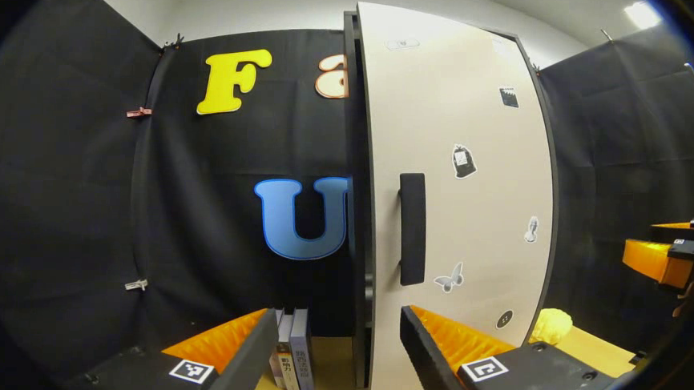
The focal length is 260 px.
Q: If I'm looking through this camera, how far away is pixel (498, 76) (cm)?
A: 36.9
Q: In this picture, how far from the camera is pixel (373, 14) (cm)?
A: 34.6
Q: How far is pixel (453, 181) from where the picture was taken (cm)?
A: 35.1
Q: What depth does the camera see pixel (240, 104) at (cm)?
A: 79.2
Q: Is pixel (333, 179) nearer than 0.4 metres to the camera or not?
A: No.
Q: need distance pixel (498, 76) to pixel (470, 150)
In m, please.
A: 0.196
